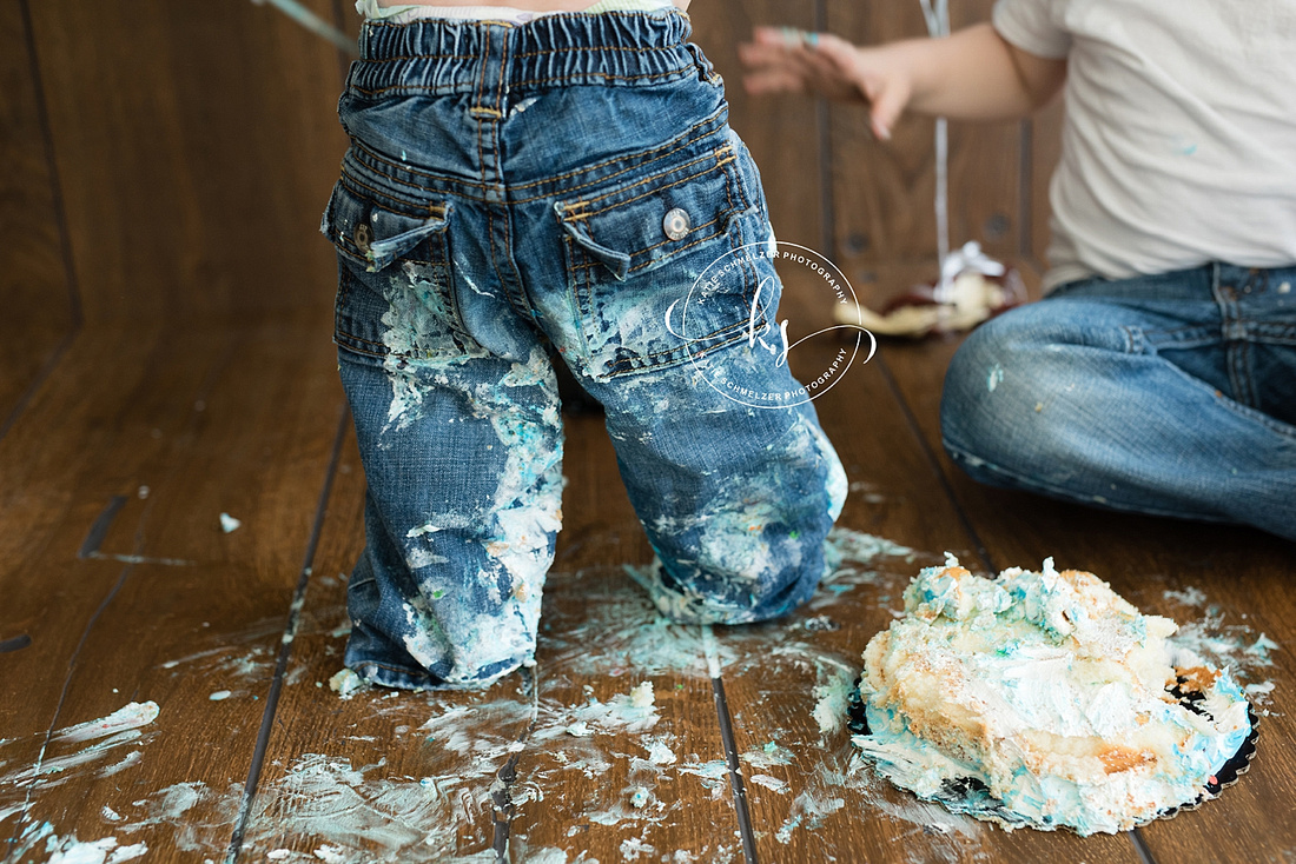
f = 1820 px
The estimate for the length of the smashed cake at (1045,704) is 8.0 inches.
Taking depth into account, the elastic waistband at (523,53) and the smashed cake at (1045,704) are 17.0 inches apart.
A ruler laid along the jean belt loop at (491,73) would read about 2.0 inches.
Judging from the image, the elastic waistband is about 7.0 inches long.
